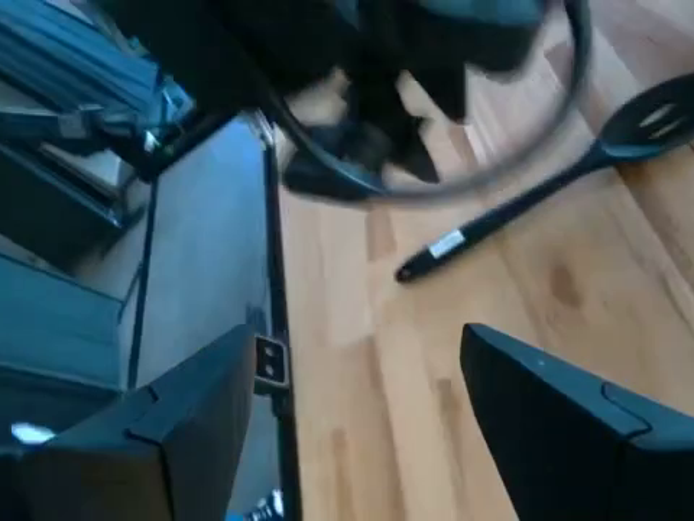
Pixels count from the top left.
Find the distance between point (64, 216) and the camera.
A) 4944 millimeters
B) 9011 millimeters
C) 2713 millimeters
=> C
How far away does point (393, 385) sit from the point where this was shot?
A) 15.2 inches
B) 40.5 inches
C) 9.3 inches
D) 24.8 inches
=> A
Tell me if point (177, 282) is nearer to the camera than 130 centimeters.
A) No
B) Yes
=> A
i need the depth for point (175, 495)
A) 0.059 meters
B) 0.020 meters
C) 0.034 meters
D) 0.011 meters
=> A
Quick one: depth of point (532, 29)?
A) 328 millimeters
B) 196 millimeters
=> B
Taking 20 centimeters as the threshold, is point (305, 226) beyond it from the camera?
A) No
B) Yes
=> B
